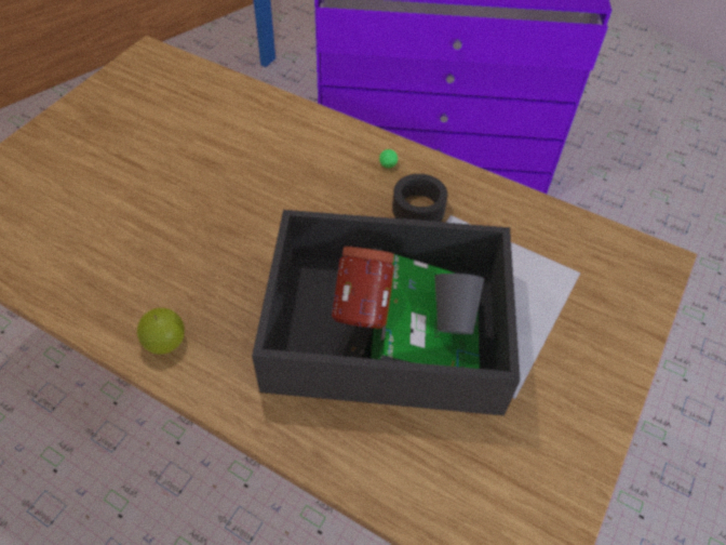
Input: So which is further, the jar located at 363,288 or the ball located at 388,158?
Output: ball
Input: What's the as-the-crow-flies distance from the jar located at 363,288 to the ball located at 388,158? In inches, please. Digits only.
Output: 18.6
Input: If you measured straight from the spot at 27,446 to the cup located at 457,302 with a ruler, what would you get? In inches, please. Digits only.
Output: 58.5
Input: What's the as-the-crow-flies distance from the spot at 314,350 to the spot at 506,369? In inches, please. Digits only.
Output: 12.7
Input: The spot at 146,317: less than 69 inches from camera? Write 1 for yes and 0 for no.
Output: 1
